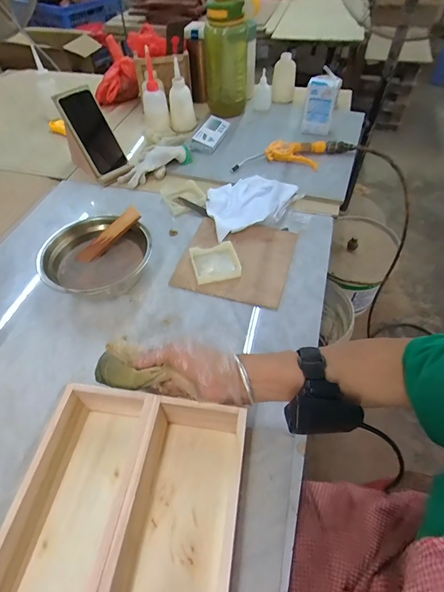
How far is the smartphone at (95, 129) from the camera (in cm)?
73.9
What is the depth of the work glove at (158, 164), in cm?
77.8
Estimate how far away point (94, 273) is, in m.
0.522
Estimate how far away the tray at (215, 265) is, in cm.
57.5
